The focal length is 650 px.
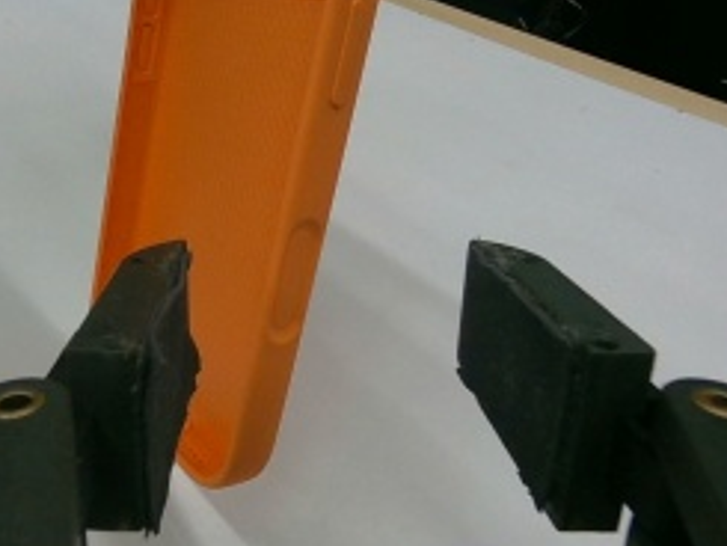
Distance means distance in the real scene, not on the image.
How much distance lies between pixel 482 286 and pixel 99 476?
0.06m

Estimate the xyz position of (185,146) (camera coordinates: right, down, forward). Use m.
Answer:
(-0.045, -0.032, 0.156)

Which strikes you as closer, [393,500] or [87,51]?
[393,500]

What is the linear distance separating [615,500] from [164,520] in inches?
4.66

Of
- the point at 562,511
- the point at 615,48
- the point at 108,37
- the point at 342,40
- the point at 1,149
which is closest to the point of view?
the point at 562,511

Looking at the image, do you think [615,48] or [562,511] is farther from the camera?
[615,48]

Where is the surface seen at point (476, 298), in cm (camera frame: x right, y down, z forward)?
(1.6, 0.4, 9.7)

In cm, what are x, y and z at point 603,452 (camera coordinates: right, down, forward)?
(2.7, 2.0, 7.8)

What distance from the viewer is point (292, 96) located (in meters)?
0.13

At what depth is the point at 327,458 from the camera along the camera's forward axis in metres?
0.18

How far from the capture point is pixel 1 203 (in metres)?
0.25

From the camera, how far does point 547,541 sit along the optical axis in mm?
175

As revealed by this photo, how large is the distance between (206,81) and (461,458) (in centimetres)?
12.4

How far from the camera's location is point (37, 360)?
191mm

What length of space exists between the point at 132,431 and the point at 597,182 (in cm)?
29.9

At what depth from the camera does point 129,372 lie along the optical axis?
66mm

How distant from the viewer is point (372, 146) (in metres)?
0.33

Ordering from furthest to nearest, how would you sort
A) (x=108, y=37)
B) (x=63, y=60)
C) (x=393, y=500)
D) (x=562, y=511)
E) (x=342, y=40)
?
(x=108, y=37)
(x=63, y=60)
(x=393, y=500)
(x=342, y=40)
(x=562, y=511)

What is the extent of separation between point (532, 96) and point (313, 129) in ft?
1.03

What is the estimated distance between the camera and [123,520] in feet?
0.23

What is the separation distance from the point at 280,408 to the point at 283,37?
0.08 metres

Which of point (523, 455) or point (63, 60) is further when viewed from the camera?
point (63, 60)

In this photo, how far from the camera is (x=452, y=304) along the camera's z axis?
0.24 metres
